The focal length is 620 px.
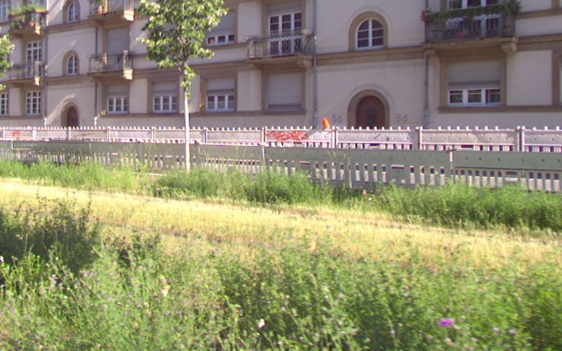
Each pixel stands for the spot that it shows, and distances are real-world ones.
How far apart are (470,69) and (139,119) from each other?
1670 cm

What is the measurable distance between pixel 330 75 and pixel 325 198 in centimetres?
1437

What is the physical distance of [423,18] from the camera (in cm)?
2367

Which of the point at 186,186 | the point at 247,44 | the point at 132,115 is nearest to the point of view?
the point at 186,186

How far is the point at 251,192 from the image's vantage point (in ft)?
42.4

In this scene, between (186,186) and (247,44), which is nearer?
(186,186)

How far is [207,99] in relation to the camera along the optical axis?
30.2 meters

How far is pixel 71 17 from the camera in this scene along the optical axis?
116ft

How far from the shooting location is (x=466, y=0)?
24.0 metres

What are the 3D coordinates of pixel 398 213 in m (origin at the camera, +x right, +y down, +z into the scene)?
(2.03, 0.63, 11.83)

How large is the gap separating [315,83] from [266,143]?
9.50 meters

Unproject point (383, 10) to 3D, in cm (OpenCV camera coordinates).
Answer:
(400, -638, 2528)

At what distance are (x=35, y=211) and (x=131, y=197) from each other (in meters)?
3.02

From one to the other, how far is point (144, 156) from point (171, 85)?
1444 centimetres

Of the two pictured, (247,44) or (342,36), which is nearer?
(342,36)

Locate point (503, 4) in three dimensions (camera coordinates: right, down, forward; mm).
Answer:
(7679, -5921, 23119)

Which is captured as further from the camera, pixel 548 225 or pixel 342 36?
pixel 342 36

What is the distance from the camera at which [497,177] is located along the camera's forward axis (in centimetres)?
1289

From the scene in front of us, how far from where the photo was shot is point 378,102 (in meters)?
25.9

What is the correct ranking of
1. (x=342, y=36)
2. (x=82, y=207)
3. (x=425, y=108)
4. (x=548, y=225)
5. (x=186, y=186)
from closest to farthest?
1. (x=548, y=225)
2. (x=82, y=207)
3. (x=186, y=186)
4. (x=425, y=108)
5. (x=342, y=36)

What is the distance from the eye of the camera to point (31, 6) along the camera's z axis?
37.5 m

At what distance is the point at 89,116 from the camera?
113ft

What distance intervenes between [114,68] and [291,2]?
460 inches
